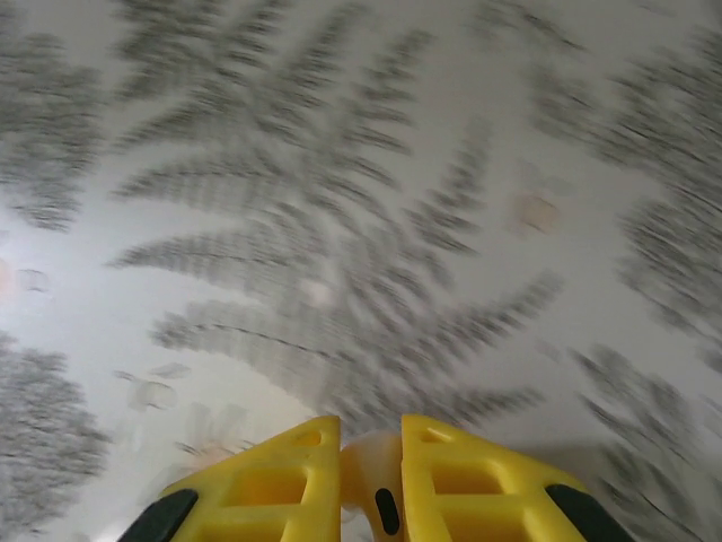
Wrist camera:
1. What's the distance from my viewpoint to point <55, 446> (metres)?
The camera is 0.11 metres from point <55, 446>.
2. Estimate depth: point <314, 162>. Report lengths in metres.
It's roughly 0.11 metres from the lens.
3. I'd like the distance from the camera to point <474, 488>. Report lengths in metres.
I'd say 0.07 metres.
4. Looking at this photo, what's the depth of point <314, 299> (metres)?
0.11 metres.
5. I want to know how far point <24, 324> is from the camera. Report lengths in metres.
Its depth is about 0.11 metres.
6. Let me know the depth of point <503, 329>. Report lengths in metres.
About 0.11 metres.
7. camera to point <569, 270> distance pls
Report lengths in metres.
I'd estimate 0.11 metres.
